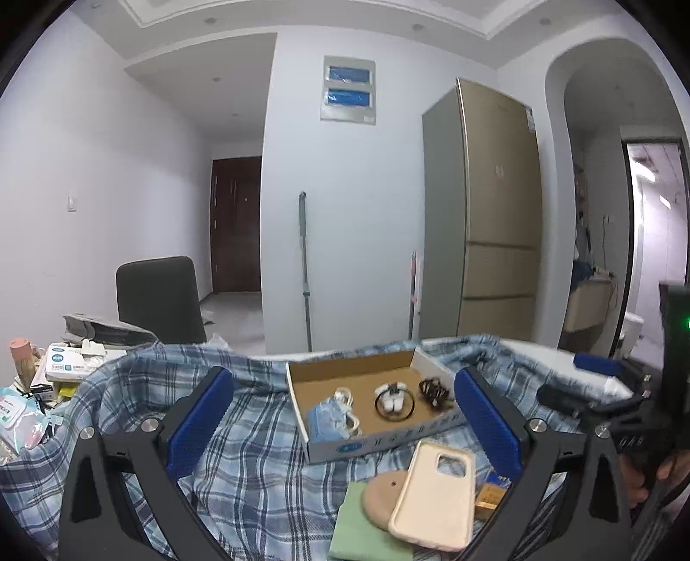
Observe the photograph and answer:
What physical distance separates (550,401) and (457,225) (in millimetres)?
1138

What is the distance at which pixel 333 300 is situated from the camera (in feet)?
4.988

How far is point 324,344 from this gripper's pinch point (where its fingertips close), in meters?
1.462

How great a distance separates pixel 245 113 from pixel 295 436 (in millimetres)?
3441

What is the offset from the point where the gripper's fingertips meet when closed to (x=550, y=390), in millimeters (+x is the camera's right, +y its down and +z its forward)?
(148, 37, 7)

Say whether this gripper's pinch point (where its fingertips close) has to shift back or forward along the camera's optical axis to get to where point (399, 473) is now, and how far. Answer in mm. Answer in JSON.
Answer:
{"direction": "forward", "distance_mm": 89}

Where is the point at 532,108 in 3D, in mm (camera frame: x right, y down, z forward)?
(1267, -1236, 1120)

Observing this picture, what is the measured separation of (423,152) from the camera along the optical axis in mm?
1405

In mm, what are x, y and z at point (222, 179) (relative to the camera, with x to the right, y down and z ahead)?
(-1941, -1774, 3625)

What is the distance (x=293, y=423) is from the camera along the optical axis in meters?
0.322

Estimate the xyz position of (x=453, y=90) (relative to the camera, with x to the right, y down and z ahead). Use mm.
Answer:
(531, -980, 934)

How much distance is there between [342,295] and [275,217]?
58.3 centimetres

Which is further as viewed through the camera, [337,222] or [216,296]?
[216,296]

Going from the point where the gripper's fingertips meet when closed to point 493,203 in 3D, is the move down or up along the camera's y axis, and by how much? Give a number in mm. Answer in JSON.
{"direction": "up", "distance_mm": 432}

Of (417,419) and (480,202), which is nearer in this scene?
(417,419)

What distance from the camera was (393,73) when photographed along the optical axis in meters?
1.267

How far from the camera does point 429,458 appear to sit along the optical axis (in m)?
0.242

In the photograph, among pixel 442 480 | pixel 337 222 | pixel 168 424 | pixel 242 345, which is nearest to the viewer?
pixel 168 424

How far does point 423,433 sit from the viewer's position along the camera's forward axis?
0.285 m

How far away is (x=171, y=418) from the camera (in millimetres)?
64

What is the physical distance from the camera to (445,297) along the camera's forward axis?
1296 mm

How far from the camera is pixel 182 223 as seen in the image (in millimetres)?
2771

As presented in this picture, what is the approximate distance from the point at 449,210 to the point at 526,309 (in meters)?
0.668

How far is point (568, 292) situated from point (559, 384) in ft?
5.874

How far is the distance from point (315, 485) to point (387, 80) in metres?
1.887

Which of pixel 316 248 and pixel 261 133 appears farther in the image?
pixel 261 133

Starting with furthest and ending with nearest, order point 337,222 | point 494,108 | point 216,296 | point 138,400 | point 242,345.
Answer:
1. point 216,296
2. point 242,345
3. point 337,222
4. point 494,108
5. point 138,400
